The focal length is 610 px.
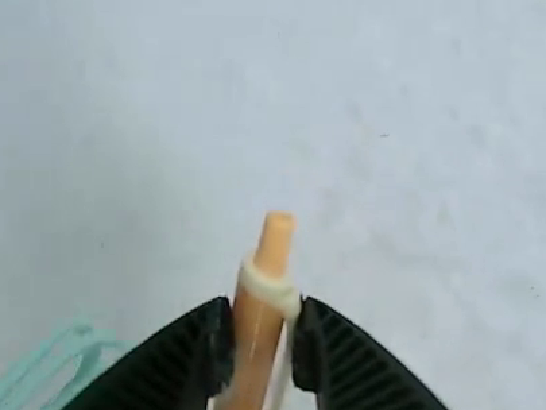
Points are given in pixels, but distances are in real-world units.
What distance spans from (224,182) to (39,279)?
107 mm

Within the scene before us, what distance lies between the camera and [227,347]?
0.401 feet

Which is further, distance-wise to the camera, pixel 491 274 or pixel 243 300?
pixel 491 274

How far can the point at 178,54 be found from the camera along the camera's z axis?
10.67 inches

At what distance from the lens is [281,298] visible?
0.405 ft

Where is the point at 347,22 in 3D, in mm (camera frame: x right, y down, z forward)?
(30, -74, 251)

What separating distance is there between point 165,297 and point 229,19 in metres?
0.126

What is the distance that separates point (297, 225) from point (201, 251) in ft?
0.148

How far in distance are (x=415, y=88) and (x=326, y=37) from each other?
4.2cm

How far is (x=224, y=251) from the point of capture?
0.270m

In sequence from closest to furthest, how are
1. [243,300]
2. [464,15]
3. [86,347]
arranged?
[243,300], [464,15], [86,347]

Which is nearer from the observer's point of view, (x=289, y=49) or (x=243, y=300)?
(x=243, y=300)

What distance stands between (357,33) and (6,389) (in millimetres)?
240

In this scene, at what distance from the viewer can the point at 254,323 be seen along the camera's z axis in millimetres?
125

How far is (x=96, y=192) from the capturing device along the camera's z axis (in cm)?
28.6

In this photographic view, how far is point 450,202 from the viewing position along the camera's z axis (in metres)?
0.244

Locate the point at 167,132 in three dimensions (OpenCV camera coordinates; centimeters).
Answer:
(-4.7, -3.2, 27.4)

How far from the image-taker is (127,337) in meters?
0.285

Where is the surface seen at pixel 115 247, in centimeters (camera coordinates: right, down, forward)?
(-7.4, 2.0, 28.5)

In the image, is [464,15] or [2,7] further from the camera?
[2,7]

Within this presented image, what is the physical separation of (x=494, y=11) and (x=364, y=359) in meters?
0.175

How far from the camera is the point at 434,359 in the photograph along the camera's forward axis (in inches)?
9.77

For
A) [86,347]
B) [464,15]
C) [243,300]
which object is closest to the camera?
[243,300]
